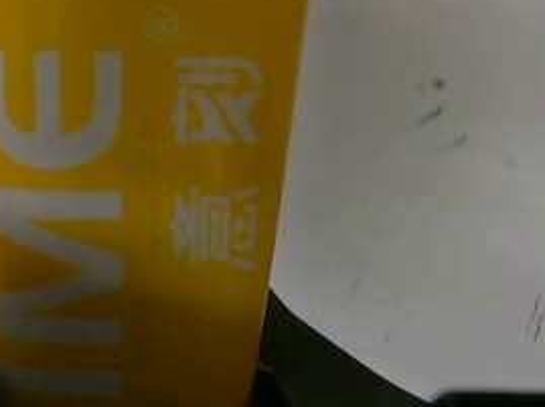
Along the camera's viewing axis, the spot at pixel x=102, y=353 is 8 centimeters out.
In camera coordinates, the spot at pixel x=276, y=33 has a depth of 8 centimeters.
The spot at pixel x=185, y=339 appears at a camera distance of 9 centimeters.
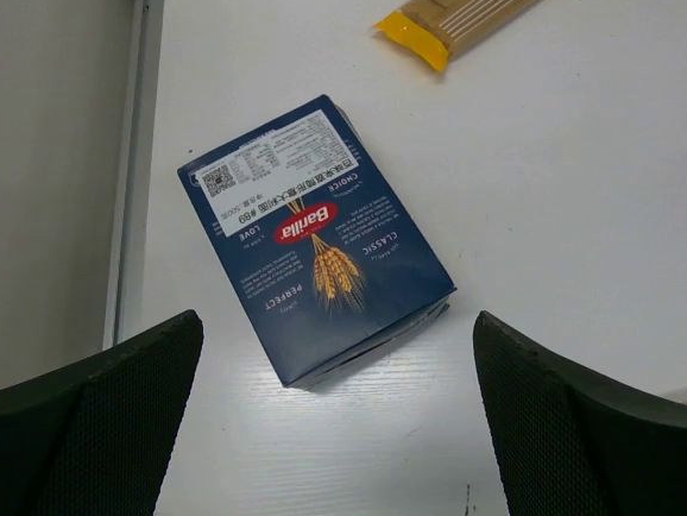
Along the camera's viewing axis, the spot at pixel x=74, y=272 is 44 centimeters out.
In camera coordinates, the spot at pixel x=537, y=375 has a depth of 9 centimeters.
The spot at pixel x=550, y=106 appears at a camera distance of 44 centimeters.
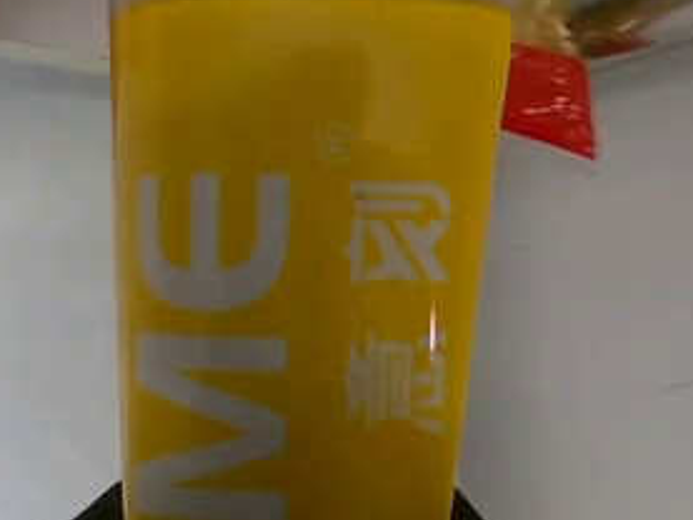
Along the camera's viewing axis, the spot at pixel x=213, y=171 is 8 centimeters out.
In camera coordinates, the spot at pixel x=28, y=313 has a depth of 34 centimeters.
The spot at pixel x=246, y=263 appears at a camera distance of 8 centimeters.
